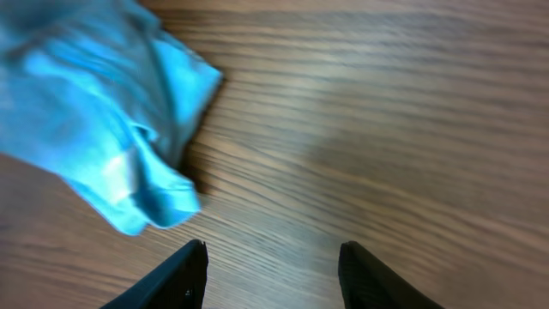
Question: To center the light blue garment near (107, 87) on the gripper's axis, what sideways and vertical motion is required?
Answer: The sideways and vertical offset from the gripper's axis to the light blue garment near (107, 87) is 10.6 cm left and 3.6 cm up.

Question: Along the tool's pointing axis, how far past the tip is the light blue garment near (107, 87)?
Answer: That'd be 10.6 cm.

